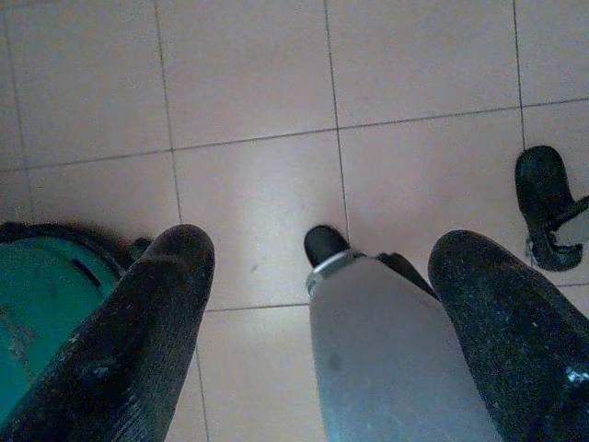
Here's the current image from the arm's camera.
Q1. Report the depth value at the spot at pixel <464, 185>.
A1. Somewhere near 587 mm.

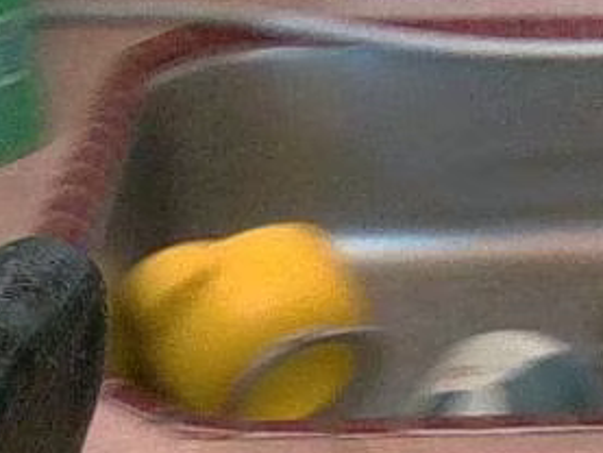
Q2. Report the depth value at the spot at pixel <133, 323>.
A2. Somewhere near 373 mm.

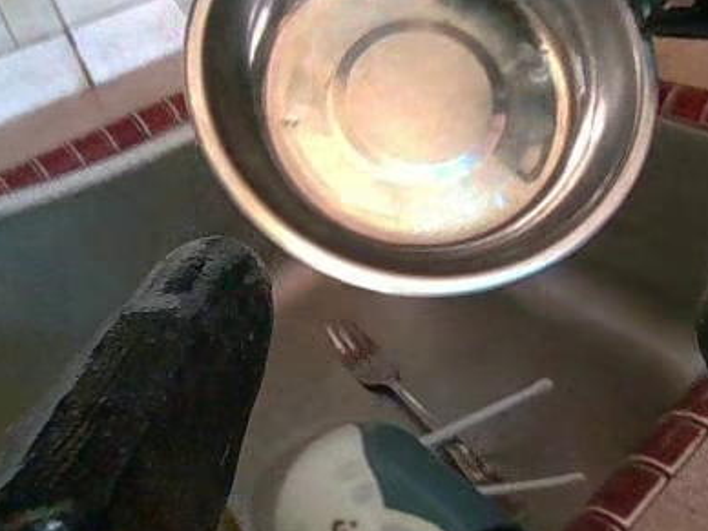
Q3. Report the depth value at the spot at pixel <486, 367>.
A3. Somewhere near 431 mm.

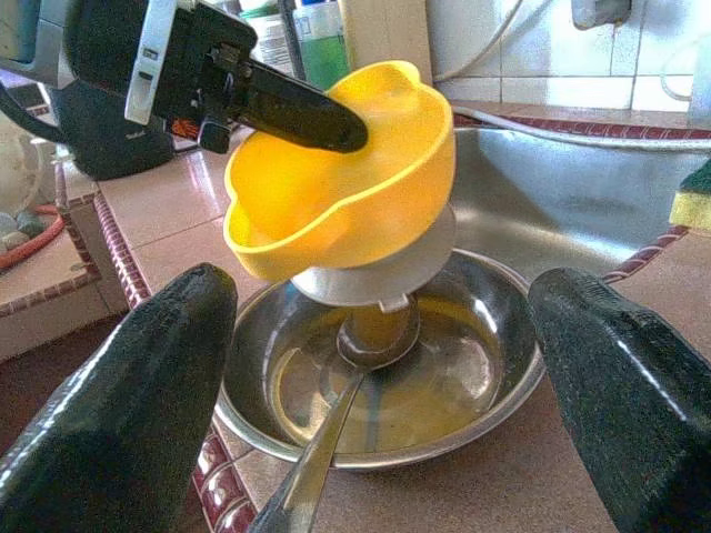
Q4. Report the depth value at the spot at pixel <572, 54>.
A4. Somewhere near 544 mm.

